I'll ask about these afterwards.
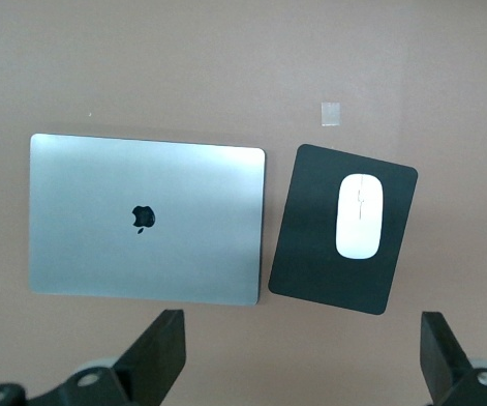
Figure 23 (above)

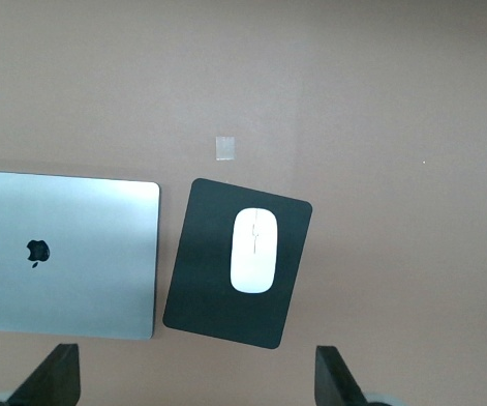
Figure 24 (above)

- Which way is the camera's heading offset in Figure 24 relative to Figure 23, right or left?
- Right.
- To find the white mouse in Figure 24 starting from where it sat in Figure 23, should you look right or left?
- Left.
